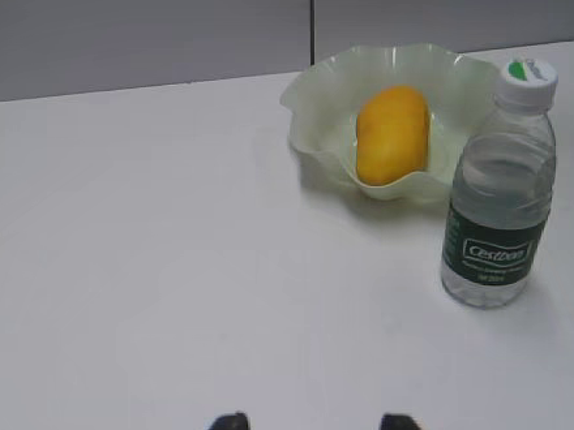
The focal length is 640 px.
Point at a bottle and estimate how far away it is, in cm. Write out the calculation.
Position in the image: (501, 192)
Edge pixels: (456, 174), (551, 190)
Size in pixels = √((551 - 456)² + (190 - 174)²) = 96 px
Real size ≈ 5.7 cm
Distance = focal length × real size / size in pixels = 640 × 5.7 / 96 = 38.0 cm
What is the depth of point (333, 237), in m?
0.508
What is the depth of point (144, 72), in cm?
66.3
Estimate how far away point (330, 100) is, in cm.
59.6
